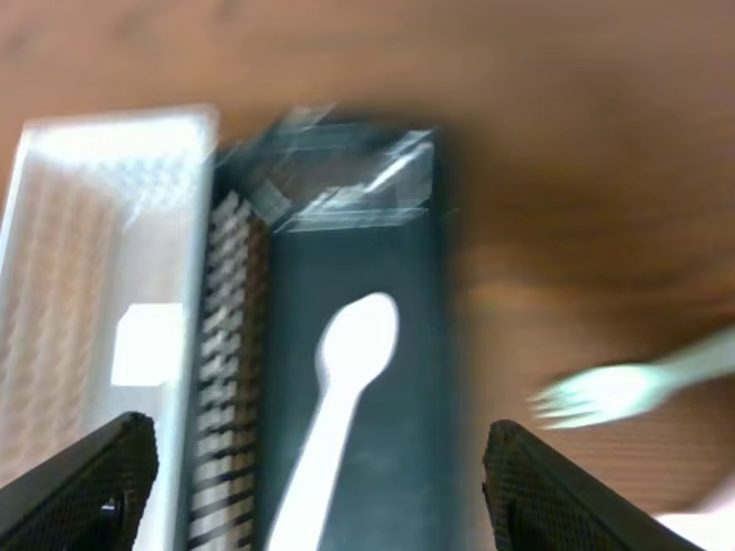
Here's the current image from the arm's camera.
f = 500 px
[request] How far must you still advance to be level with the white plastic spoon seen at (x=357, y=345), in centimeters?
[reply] 17.9 centimeters
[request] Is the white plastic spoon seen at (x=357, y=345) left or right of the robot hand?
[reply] right
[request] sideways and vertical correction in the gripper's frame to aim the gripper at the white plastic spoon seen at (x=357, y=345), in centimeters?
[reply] 2.3 centimeters to the right, 9.0 centimeters down
